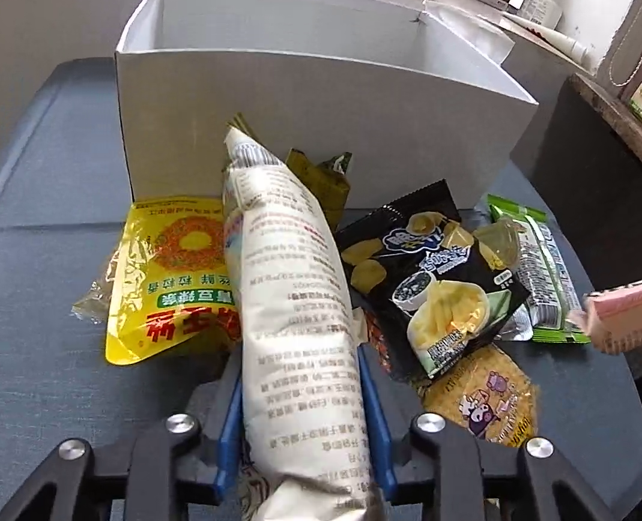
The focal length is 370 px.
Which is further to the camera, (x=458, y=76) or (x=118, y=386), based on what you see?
(x=458, y=76)

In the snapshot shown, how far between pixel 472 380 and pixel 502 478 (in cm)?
14.0

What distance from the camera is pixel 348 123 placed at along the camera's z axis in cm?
21.2

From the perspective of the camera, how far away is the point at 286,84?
18.1 cm

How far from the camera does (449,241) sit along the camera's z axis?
22.3cm

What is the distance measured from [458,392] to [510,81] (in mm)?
244

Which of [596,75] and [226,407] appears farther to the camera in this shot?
[596,75]

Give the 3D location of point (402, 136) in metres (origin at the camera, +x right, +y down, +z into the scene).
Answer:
(0.054, -0.082, 0.231)

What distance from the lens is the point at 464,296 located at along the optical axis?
0.659 ft

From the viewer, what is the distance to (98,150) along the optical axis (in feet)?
0.855

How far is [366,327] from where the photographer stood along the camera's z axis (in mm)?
212

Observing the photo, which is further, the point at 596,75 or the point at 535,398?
the point at 596,75

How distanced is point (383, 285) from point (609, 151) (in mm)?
931

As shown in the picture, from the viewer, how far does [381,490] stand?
0.078 m

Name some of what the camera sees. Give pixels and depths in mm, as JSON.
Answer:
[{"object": "long white packet", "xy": [295, 323], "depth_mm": 100}, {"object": "yellow bag", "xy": [169, 281], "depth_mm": 168}, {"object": "white box", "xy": [313, 113], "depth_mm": 201}, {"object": "black bag", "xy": [433, 287], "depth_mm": 203}, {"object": "blue table", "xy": [12, 323], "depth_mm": 162}]

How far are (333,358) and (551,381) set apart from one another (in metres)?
0.226

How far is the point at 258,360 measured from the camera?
93 mm

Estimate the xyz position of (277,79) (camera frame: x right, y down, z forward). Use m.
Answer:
(-0.022, -0.095, 0.177)
